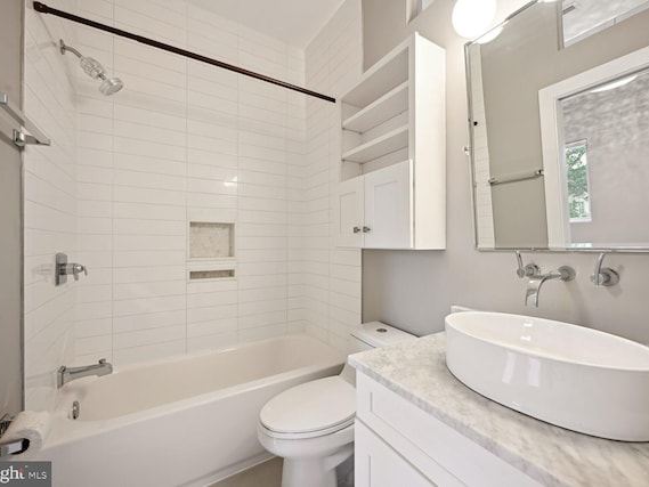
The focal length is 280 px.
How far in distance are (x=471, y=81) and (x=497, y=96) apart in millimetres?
143

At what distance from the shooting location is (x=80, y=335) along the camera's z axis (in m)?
1.80

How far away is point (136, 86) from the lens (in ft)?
6.39

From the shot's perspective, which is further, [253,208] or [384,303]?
[253,208]

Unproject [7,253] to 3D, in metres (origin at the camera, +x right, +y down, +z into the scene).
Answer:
(-1.03, 0.03, 0.97)

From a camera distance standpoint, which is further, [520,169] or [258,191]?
[258,191]

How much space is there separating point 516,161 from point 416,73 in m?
0.58

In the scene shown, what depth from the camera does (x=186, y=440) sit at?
4.59 ft

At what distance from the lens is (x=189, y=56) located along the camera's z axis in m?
1.59

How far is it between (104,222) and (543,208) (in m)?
2.37

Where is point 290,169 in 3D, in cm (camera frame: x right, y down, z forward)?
(-29, -66, 249)

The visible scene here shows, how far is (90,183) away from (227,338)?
1382 millimetres

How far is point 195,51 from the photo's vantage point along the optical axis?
83.8 inches

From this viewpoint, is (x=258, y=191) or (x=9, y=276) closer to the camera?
(x=9, y=276)

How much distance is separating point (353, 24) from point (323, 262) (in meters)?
1.71

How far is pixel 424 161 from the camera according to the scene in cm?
125

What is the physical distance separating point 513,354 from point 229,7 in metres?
2.72

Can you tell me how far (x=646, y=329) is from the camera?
736mm

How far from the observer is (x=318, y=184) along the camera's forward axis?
2.33m

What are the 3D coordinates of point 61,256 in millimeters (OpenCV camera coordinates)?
(-1320, 63, 1473)

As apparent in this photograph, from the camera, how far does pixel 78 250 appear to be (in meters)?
1.79

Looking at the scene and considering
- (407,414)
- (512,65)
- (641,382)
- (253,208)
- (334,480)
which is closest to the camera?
(641,382)

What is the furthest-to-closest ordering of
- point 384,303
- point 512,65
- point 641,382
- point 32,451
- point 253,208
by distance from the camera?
point 253,208 > point 384,303 > point 512,65 > point 32,451 > point 641,382
